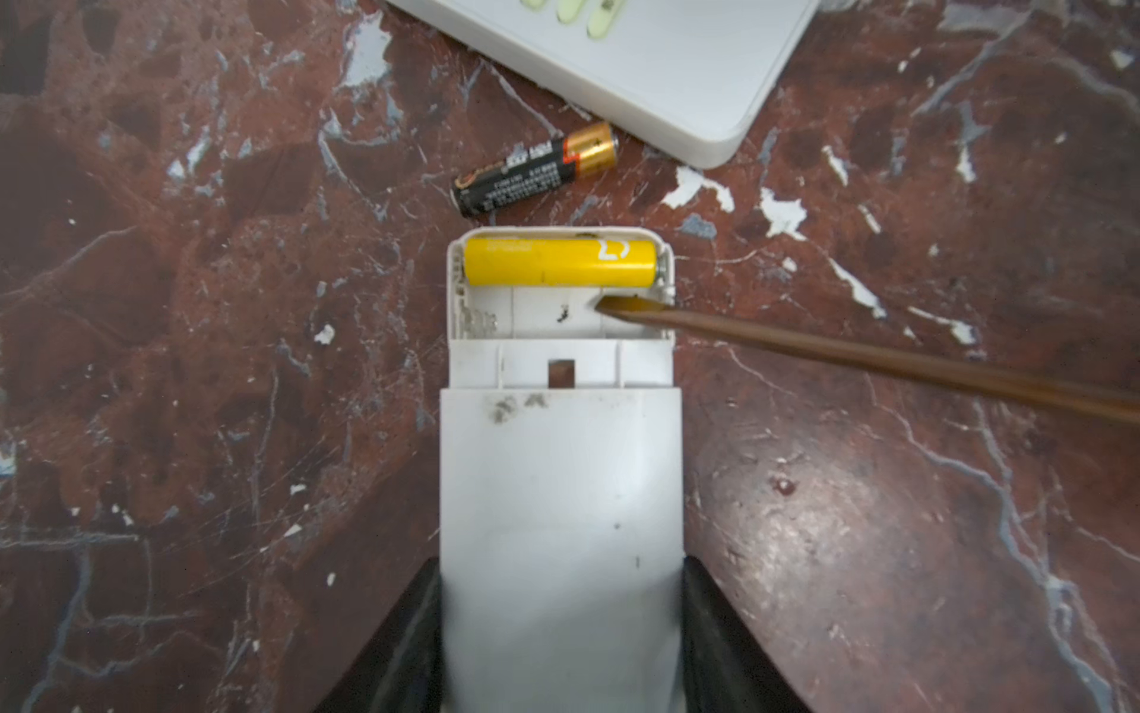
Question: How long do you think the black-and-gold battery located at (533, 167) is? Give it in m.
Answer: Measured along its longest side, the black-and-gold battery located at (533, 167) is about 0.043 m.

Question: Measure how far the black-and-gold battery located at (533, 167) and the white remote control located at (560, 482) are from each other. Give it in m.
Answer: Straight-line distance, the black-and-gold battery located at (533, 167) to the white remote control located at (560, 482): 0.070 m.

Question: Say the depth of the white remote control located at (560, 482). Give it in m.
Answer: The range from the camera to the white remote control located at (560, 482) is 0.084 m.

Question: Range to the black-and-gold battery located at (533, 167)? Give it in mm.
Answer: The estimated depth of the black-and-gold battery located at (533, 167) from the camera is 98 mm.

